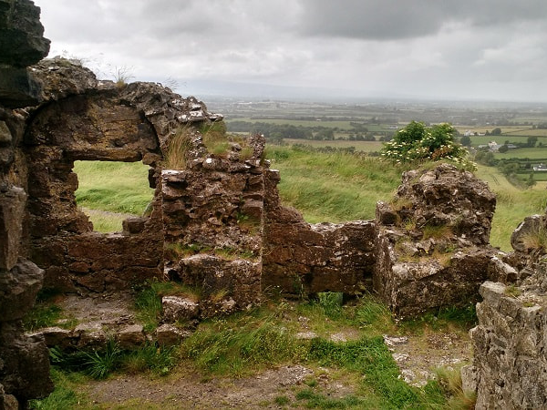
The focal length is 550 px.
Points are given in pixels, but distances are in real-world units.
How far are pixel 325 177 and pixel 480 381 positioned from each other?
1422 centimetres

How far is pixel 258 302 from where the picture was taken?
7891 mm

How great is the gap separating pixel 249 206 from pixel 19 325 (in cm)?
405

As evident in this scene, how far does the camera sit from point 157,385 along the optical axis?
6821 millimetres

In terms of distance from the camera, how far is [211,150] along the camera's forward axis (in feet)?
28.4

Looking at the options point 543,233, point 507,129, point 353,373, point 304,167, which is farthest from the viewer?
point 507,129

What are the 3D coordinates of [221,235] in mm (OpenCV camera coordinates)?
(-749, 447, 8092)

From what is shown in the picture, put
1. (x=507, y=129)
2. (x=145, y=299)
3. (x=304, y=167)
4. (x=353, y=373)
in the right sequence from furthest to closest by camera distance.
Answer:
(x=507, y=129) > (x=304, y=167) > (x=145, y=299) > (x=353, y=373)

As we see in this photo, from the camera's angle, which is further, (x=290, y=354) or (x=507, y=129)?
(x=507, y=129)

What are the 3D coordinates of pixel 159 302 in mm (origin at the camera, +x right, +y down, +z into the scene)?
(-1683, 1448, 8225)

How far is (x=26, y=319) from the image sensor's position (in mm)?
7880

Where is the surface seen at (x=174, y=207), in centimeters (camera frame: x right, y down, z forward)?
(-145, 3, 821)

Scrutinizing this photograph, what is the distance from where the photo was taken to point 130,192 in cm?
1880

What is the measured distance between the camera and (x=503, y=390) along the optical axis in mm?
4520

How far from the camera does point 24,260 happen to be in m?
4.84

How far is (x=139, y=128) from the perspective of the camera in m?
9.42

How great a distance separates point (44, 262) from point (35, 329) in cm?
175

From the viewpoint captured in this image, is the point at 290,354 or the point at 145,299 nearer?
the point at 290,354

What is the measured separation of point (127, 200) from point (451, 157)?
411 inches

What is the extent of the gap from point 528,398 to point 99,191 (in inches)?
664

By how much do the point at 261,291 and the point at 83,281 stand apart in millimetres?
3000

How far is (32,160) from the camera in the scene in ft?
29.7
